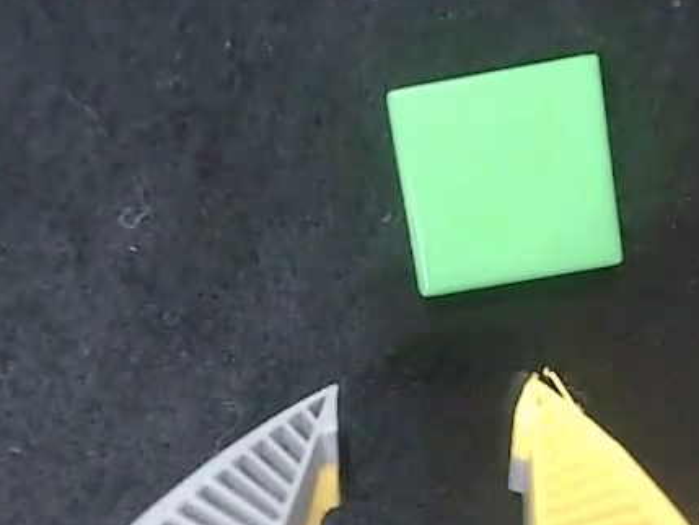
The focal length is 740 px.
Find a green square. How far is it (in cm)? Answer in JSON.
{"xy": [505, 175], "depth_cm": 12.3}
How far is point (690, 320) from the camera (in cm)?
13.9
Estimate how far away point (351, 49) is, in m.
0.129
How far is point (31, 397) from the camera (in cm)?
14.1
